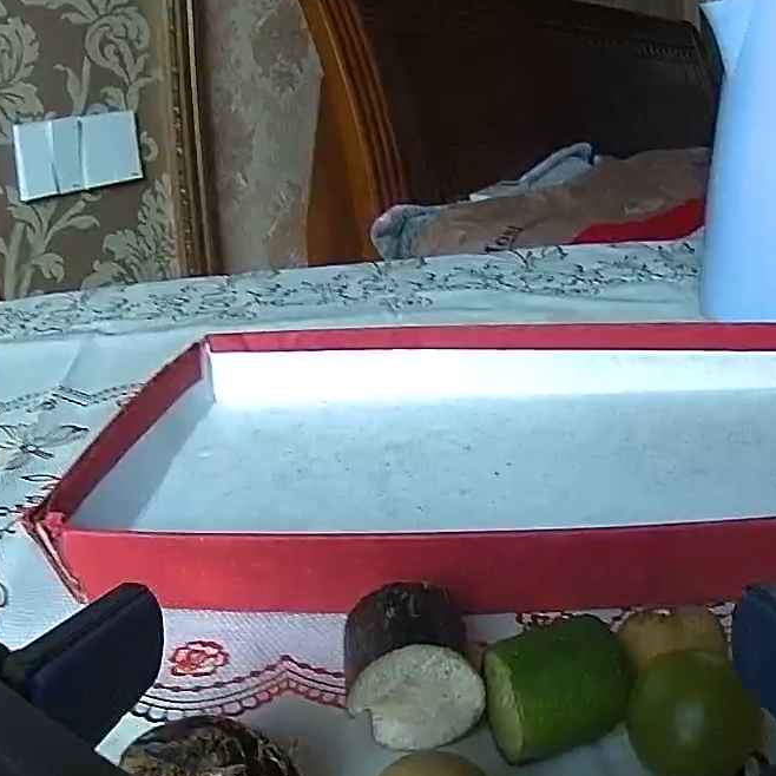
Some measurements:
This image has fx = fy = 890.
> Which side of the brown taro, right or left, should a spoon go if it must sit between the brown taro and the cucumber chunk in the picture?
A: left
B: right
B
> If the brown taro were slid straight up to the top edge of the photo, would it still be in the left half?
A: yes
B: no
A
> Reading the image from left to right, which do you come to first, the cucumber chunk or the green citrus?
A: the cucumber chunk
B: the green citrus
A
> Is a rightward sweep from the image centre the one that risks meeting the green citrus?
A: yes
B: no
A
